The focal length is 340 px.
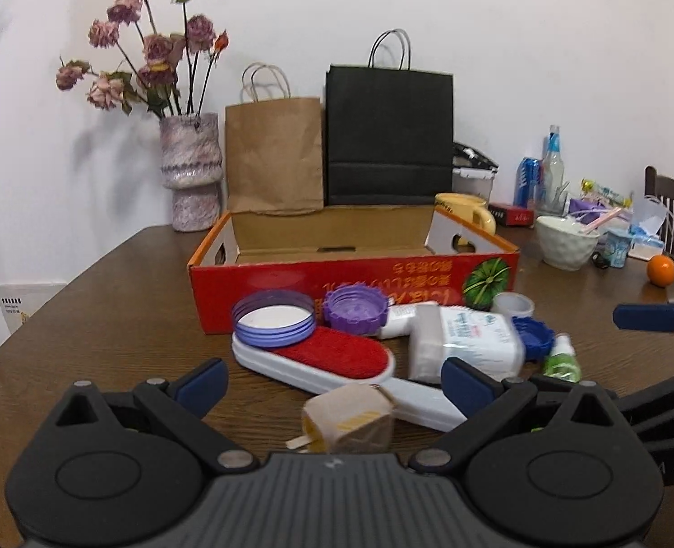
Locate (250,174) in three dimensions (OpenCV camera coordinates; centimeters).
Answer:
(-18.1, -20.8, 66.9)

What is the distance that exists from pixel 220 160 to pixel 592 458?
2.386 ft

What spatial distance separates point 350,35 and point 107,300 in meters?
0.70

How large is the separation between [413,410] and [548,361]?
0.413ft

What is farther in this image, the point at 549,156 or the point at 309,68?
the point at 549,156

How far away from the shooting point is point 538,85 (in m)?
0.67

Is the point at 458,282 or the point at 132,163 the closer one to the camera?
the point at 458,282

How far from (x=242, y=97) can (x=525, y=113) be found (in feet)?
2.30

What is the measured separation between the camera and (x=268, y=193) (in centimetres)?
67.2

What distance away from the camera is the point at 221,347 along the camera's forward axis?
288mm

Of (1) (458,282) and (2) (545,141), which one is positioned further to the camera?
(2) (545,141)

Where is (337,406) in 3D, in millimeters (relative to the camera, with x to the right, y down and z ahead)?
(0, 71, 172)

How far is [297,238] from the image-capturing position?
0.51m

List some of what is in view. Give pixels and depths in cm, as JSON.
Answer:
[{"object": "beige plug adapter", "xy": [348, 424], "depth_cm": 16.1}, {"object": "red-padded lint brush", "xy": [319, 360], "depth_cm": 22.8}, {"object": "table", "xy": [112, 302], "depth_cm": 35.9}]

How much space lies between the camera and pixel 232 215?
48.5cm

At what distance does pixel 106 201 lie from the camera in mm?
708

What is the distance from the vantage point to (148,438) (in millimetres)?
59

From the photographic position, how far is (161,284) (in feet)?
1.35
